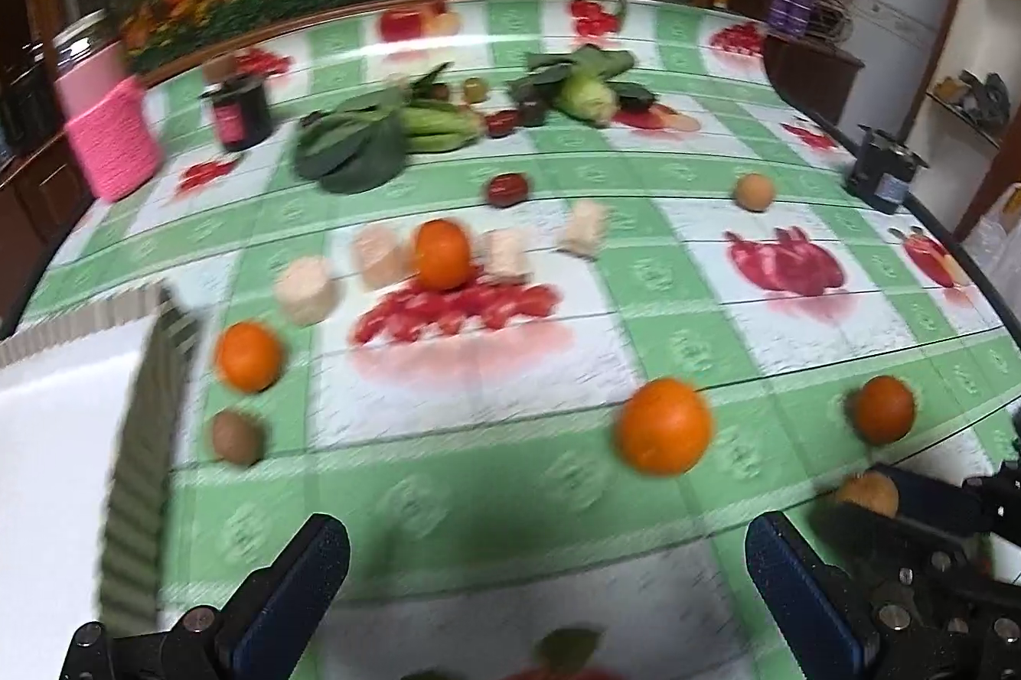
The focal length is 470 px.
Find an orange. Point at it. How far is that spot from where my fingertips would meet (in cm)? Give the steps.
Where the fingertips would meet: at (545, 502), depth ≈ 13.1 cm
Orange: at (665, 428), depth ≈ 14.8 cm
Forward = object depth − fingertip depth = 14.8 − 13.1 = 1.7 cm
Right of the fingertips ≈ 3.8 cm
Down from the fingertips ≈ -1.9 cm
Distance = √(forward² + right² + down²) = √(1.7² + 3.8² + (-1.9)²) = 4.6 cm
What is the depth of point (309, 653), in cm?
12.0
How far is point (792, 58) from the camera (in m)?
1.029
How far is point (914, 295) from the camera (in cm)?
25.4
